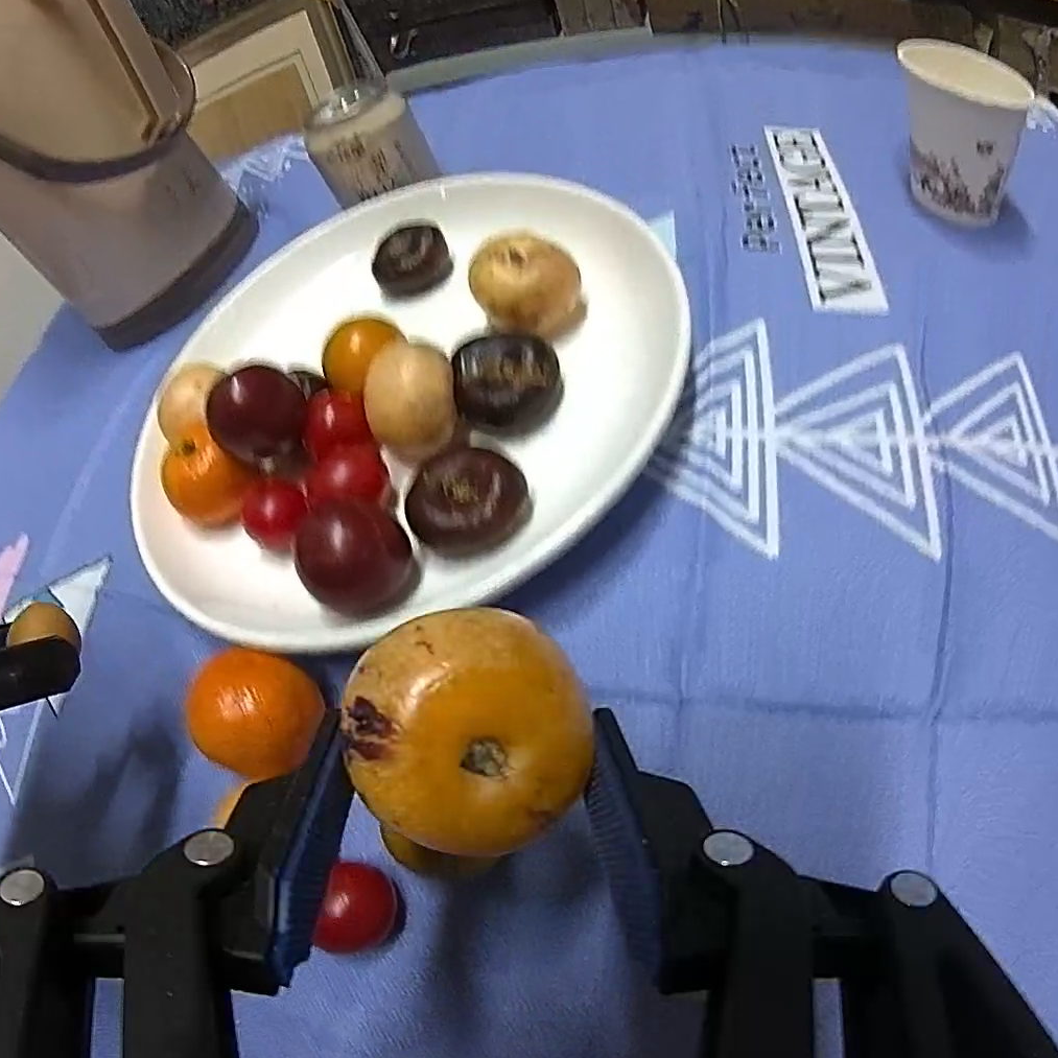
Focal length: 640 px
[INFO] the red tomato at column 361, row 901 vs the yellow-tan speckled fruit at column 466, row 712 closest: The yellow-tan speckled fruit.
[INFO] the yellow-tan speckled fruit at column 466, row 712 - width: 4.5 cm.
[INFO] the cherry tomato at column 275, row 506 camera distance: 24.2 cm.
